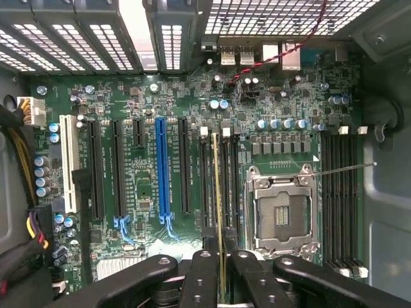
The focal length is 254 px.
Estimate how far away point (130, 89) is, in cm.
23.8
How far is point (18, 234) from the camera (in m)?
0.213
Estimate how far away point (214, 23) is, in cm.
18.8
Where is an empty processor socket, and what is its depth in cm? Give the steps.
Position in the image: (283, 211)
Opposite edges: (254, 210), (318, 214)
Size in pixels = √((318 - 254)² + (214 - 210)²) = 64 px
Actual size ≈ 6.8 cm
Depth = focal length × actual size / size in pixels = 254 × 6.8 / 64 = 27.0 cm
